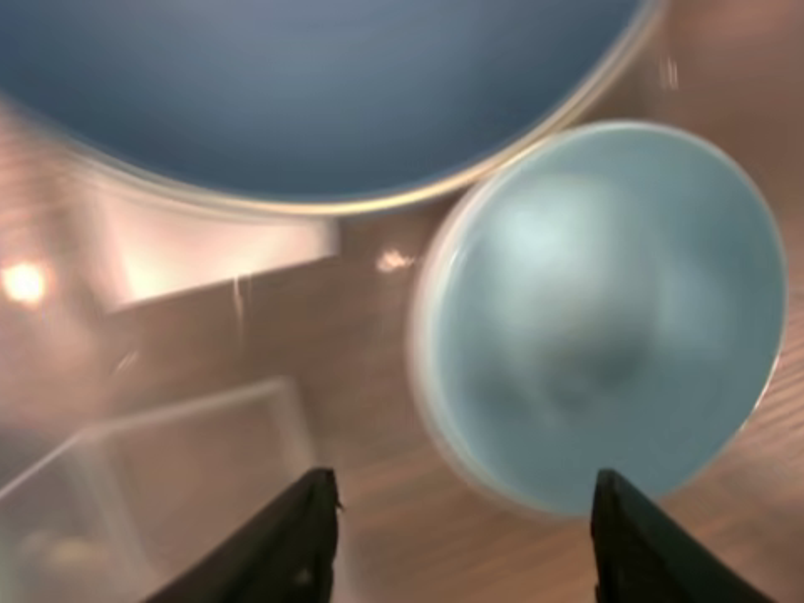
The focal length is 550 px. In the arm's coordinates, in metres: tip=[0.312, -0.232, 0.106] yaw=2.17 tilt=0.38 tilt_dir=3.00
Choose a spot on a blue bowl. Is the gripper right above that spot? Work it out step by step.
Blue bowl: pixel (603, 292)
Where the gripper would land: (385, 337)
Error right in the image ~ 0.077 m
Error up in the image ~ 0.019 m
Image right, in the arm's axes = (cos(yaw), sin(yaw)) = (cos(2.17), sin(2.17)) = (-0.564, 0.826)
Image up, in the arm's axes = (-sin(yaw), cos(yaw)) = (-0.826, -0.564)
Move = error right * image right + error up * image up = 0.077 * (-0.564, 0.826) + 0.019 * (-0.826, -0.564) = (-0.059, 0.053) m
Target = tip + move = (0.312, -0.232) + (-0.059, 0.053) = (0.253, -0.179) m
Distance to move = sqrt((-0.059)**2 + 0.053**2) = 0.079 m
Lined up (within 0.02 m)? 0.079 >= 0.02, so no
